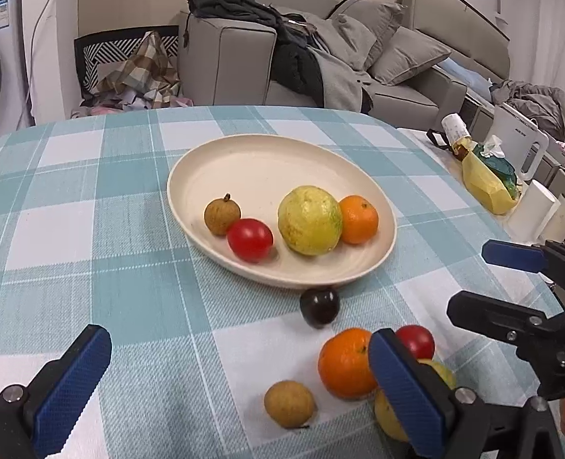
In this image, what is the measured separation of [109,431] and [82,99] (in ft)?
5.972

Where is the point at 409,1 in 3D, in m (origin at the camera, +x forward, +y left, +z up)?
(1.715, -1.031, 1.706)

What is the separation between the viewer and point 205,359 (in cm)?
19.3

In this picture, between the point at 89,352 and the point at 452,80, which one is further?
the point at 452,80

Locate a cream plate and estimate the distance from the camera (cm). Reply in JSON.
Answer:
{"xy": [248, 160], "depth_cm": 37.0}

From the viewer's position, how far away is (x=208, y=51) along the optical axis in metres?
1.020

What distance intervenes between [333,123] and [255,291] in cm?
41.6

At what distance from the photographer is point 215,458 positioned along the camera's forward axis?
0.475 ft

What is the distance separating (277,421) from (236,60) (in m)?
1.097

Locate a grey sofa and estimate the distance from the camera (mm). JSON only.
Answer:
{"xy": [400, 102], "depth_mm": 1406}

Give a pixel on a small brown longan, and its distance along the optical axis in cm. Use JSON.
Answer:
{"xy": [289, 404], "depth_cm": 15.9}

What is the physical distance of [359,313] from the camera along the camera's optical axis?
25.1cm

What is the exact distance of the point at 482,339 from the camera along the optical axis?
256 mm

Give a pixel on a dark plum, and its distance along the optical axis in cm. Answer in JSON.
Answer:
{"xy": [319, 307], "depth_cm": 22.2}

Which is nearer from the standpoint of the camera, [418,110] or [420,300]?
[420,300]

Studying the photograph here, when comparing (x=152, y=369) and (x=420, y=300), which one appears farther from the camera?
(x=420, y=300)

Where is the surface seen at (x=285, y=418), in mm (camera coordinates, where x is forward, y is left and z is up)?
(157, -5, -110)

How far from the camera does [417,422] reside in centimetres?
7.0

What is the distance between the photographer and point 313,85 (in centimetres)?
113.5

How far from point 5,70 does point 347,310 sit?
1350 millimetres

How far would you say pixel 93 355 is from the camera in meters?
0.084
